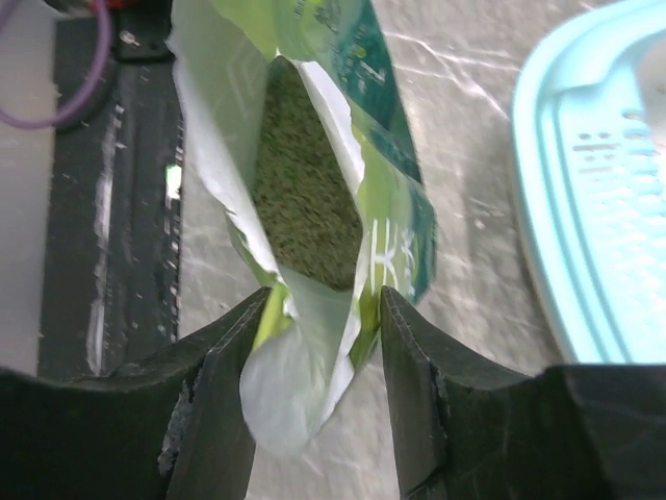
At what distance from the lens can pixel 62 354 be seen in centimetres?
33.6

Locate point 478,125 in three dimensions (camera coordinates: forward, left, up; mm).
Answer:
(356, -120, 107)

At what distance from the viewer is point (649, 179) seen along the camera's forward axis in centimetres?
24.4

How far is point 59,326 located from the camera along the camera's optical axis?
1.114 ft

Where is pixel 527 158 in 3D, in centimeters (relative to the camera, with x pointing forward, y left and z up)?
(25.5, -11.7, 5.6)

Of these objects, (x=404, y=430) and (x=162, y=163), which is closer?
(x=404, y=430)

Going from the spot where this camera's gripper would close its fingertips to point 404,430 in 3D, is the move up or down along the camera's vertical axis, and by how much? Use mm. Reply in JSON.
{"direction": "down", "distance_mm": 25}

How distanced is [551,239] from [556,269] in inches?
0.72

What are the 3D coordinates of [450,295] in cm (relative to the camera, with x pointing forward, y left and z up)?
(33.5, -9.0, -3.9)

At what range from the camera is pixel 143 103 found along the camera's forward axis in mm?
371

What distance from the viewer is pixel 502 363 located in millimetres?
325

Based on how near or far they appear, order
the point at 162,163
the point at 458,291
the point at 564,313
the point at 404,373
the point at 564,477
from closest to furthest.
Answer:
the point at 564,477 → the point at 404,373 → the point at 564,313 → the point at 458,291 → the point at 162,163

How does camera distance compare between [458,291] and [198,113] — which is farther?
[458,291]

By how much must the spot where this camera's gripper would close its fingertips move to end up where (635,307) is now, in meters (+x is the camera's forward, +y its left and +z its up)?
(0.078, -0.171, -0.015)

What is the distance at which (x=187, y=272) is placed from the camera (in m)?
0.347

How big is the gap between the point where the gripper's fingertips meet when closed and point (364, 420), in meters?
0.211

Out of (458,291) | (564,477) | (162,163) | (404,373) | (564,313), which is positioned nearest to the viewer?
(564,477)

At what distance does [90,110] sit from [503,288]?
39.6cm

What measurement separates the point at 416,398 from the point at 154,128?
0.367 m

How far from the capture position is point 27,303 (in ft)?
1.131

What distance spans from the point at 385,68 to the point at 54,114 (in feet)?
1.033

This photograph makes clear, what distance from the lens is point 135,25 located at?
37.7 cm

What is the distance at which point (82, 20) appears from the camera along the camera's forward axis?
0.383m

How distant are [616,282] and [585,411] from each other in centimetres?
24.1

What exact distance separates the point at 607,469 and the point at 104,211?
39.8 centimetres

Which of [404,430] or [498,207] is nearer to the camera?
[404,430]

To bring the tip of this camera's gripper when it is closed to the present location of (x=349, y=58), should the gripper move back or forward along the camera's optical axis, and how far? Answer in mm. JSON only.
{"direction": "forward", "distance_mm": 66}
